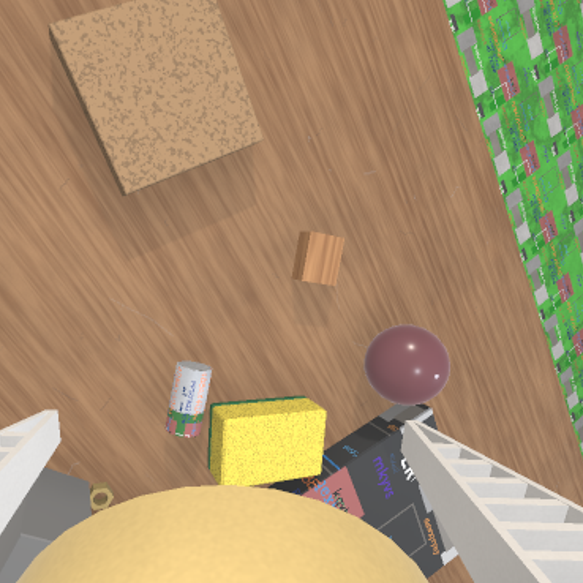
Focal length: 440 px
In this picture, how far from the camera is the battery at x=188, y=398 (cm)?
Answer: Approx. 30 cm
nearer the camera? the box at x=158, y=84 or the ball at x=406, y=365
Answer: The box
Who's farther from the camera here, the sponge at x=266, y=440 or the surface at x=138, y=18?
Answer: The sponge at x=266, y=440
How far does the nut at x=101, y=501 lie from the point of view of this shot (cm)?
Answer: Approx. 30 cm
